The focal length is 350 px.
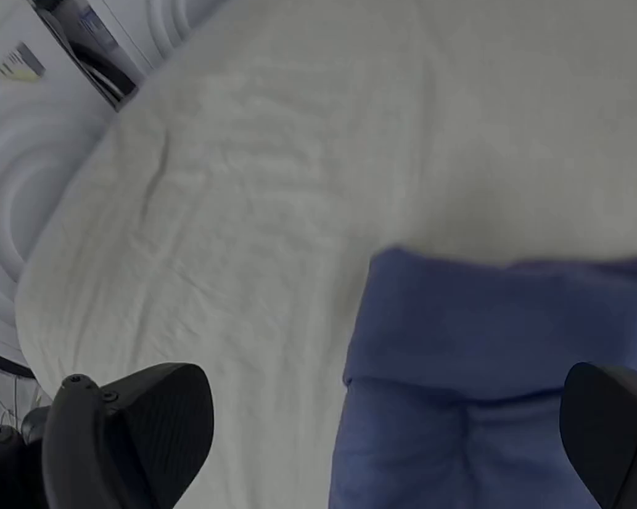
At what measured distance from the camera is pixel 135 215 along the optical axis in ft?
1.279

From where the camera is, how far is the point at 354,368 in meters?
0.168

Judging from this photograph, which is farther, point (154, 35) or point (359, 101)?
point (154, 35)

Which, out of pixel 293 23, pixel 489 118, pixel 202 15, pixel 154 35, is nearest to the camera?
pixel 489 118

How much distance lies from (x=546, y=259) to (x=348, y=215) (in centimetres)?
15.0

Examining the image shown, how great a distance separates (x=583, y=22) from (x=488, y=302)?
368 millimetres

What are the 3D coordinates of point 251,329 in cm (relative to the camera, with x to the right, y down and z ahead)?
(-5.3, 5.8, 26.7)

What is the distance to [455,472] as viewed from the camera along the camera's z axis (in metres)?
0.139

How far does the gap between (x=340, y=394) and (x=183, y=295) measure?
0.170m

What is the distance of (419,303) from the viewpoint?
0.549ft

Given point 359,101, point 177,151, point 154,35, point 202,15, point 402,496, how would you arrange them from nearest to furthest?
point 402,496
point 359,101
point 177,151
point 154,35
point 202,15

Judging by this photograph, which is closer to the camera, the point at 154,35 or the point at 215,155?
the point at 215,155

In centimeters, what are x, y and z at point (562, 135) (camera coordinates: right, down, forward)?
(19.5, -9.2, 22.2)

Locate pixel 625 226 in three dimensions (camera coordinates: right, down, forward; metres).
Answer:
(0.211, -0.011, 0.178)

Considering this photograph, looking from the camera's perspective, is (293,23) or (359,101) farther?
(293,23)

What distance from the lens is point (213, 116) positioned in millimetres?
413

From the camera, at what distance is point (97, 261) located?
1.276ft

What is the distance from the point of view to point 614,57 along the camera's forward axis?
0.221 m

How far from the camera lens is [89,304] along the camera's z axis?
36.7 cm

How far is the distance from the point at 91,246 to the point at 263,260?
28.0 cm

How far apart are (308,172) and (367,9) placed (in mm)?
294

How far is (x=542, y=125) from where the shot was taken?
233mm

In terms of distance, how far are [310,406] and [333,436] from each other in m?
0.026
